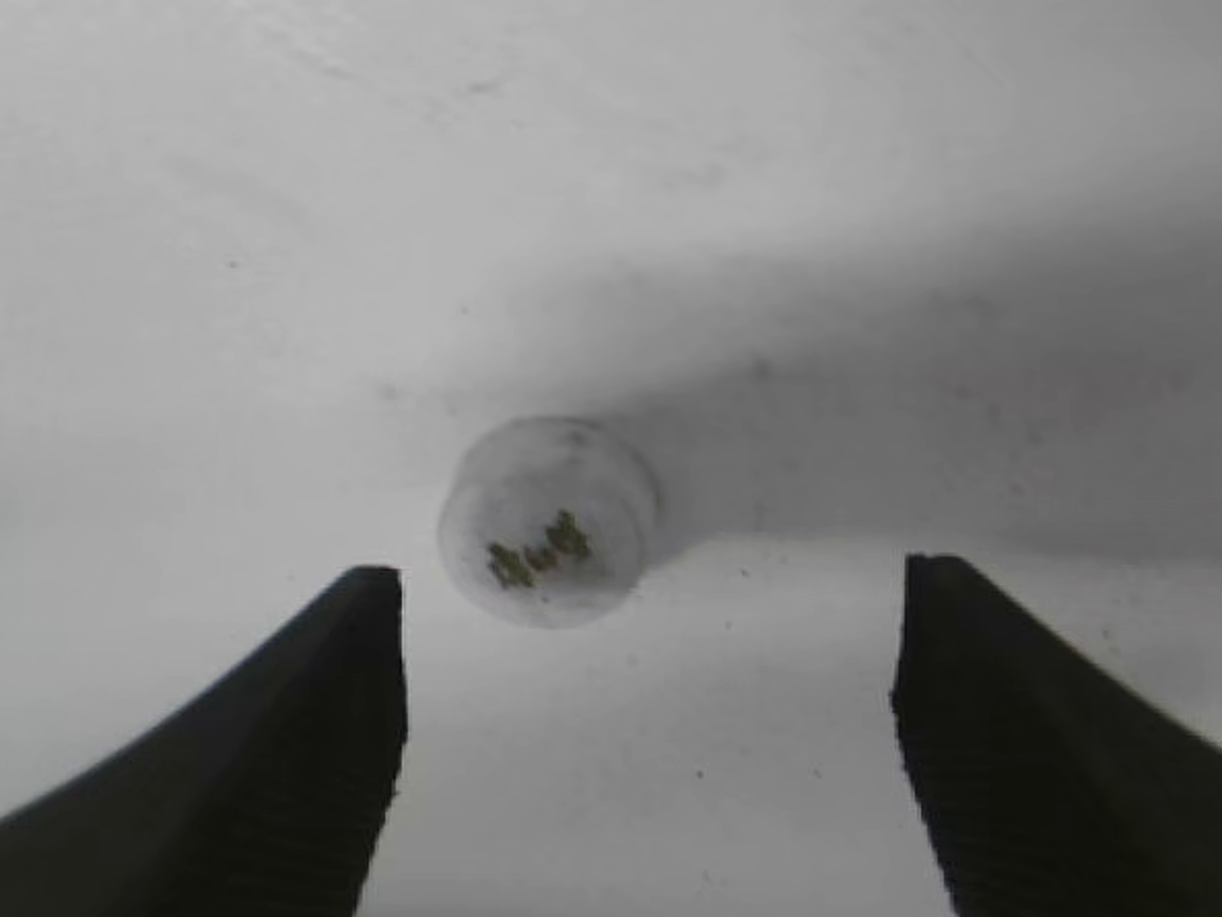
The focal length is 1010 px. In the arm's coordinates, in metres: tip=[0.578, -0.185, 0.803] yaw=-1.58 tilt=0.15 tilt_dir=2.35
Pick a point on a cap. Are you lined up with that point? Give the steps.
Cap: at (551, 522)
Spot straight below the gripper: (673, 489)
Offset right in the picture ≈ -0.019 m
Offset up in the picture ≈ -0.006 m
Picture right, in the arm's axes = (cos(yaw), sin(yaw)) = (cos(-1.58), sin(-1.58)) = (-0.009, -1.000)
Picture up, in the arm's axes = (-sin(yaw), cos(yaw)) = (1.000, -0.009)
Move = offset right * picture right + offset up * picture up = -0.019 * (-0.009, -1.000) + (-0.006) * (1.000, -0.009) = (-0.006, 0.019) m
New position = tip + move = (0.578, -0.185) + (-0.006, 0.019) = (0.572, -0.166) m
Length of the move = sqrt((-0.006)^2 + 0.019^2) = 0.01992 m
Lined up (within 0.02 m)? 0.01992 < 0.02, so yes
